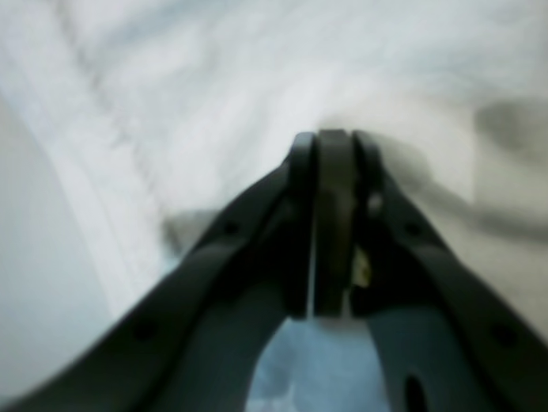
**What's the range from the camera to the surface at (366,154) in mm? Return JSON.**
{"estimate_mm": 98}

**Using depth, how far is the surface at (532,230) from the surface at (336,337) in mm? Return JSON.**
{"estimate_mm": 62}

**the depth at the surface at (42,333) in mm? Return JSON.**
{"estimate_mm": 134}

